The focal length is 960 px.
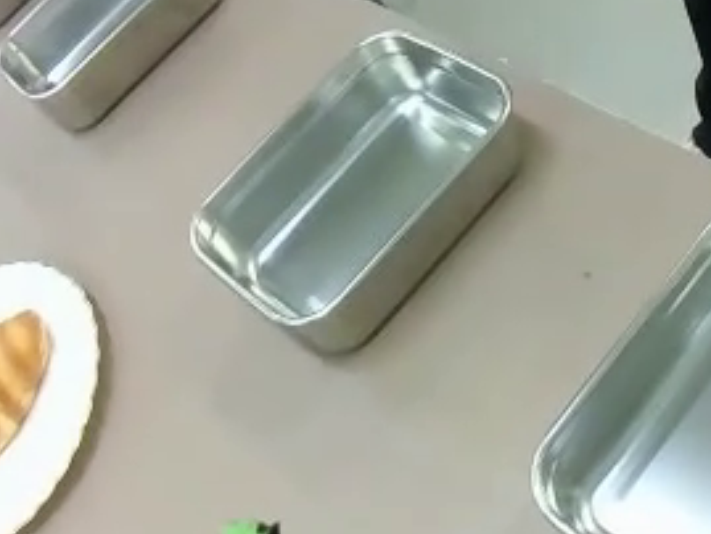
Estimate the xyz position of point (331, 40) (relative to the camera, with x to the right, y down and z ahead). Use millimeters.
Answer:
(-20, -163, 681)

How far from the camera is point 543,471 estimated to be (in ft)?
1.321

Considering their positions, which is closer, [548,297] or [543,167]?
[548,297]

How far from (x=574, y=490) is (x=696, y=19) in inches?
40.01

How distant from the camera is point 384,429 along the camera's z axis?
50.3cm

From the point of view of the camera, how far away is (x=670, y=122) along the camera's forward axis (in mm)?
1655

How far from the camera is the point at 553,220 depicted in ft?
1.724

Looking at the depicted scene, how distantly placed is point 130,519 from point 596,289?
0.977 ft

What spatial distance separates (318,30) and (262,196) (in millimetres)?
172

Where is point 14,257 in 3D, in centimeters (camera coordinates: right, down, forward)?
(-26.3, -0.7, 70.5)

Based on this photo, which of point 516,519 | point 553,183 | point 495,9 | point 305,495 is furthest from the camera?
point 495,9

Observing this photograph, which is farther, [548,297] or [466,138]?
[466,138]

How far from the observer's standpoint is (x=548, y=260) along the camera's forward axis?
1.684 ft

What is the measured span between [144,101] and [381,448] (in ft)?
1.223

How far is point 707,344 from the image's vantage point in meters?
0.443

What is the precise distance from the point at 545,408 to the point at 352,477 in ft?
0.355

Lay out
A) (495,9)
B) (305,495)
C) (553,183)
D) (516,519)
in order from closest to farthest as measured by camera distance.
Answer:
1. (516,519)
2. (305,495)
3. (553,183)
4. (495,9)

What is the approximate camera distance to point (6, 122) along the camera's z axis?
0.806 m

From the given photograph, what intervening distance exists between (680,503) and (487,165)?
0.211 m

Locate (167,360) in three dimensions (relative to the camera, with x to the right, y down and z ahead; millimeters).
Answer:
(-118, 58, 589)

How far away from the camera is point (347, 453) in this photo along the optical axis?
50.5 cm

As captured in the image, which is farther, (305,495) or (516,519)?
(305,495)

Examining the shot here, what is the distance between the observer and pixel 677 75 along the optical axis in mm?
1704
